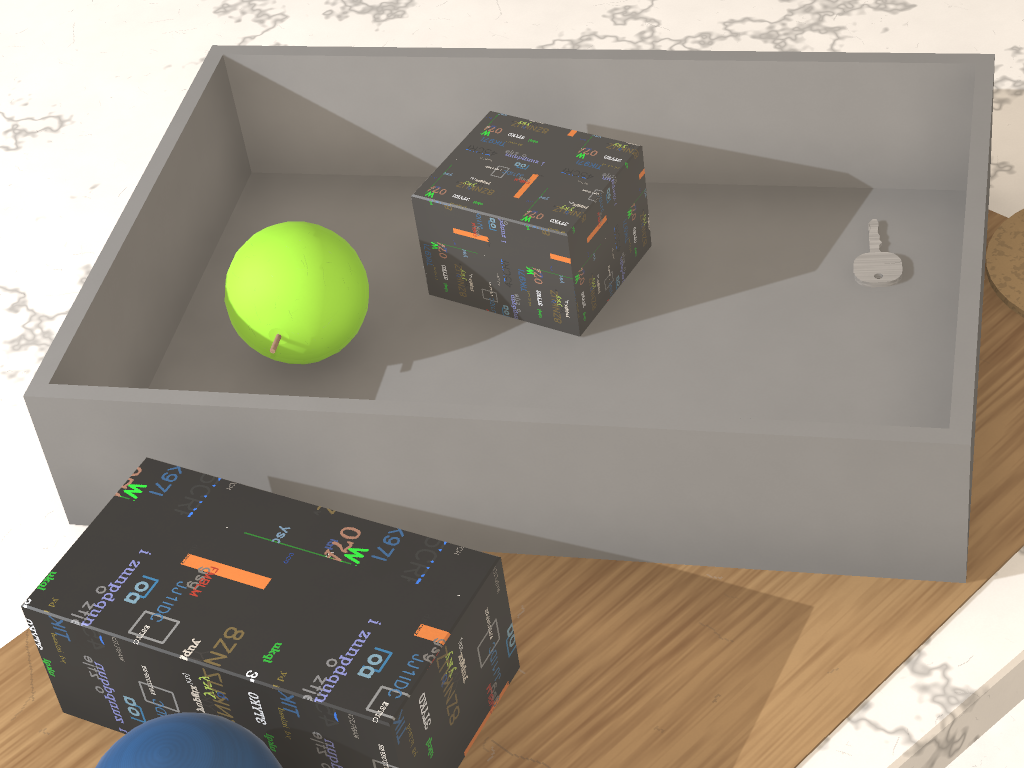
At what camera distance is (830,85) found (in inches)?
39.16

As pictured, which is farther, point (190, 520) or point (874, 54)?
point (874, 54)

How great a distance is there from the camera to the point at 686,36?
115.6cm

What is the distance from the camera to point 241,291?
3.100ft

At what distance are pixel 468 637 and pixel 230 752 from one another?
10.0 centimetres

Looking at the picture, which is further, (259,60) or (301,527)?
(259,60)

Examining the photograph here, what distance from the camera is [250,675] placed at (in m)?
0.760

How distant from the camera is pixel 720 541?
33.45 inches

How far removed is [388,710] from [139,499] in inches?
6.14

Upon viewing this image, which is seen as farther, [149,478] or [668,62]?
[668,62]

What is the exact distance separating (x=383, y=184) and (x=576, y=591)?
0.301 m

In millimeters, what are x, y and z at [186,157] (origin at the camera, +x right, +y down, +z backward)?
(-155, -108, -1013)

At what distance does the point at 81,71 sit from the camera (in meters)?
1.202

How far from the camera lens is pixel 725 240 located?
39.85 inches

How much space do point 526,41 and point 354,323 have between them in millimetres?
279

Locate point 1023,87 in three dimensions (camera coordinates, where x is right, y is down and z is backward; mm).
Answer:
(260, -151, -1084)

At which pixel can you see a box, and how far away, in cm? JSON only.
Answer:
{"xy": [275, 624], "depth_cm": 77.7}

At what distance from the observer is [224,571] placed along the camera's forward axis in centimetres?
80.1
